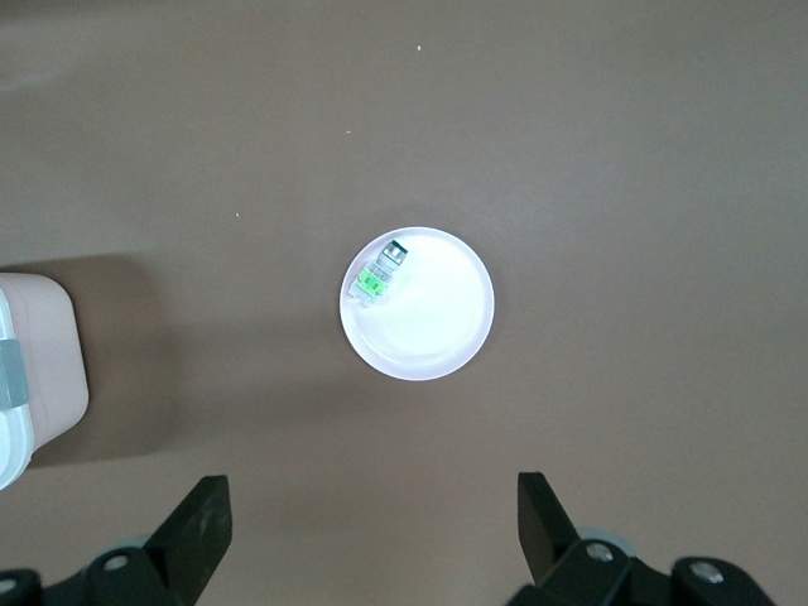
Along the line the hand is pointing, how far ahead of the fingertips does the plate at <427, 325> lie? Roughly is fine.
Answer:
44 cm
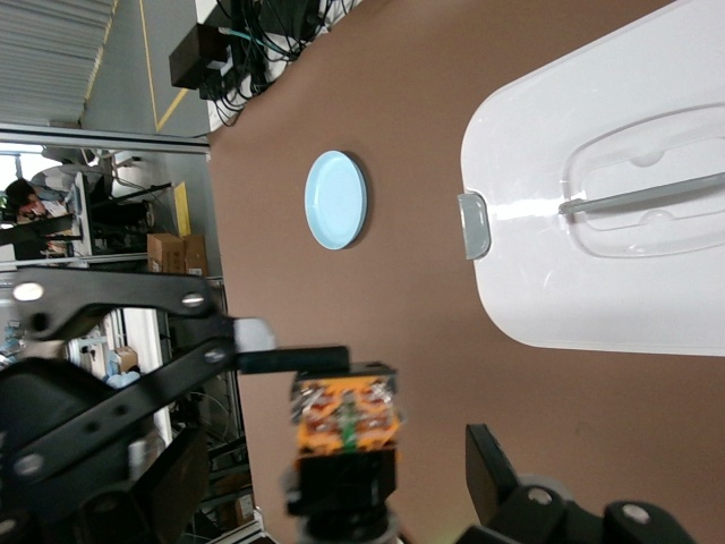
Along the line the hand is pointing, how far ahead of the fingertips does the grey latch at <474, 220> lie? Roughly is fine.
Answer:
27 cm
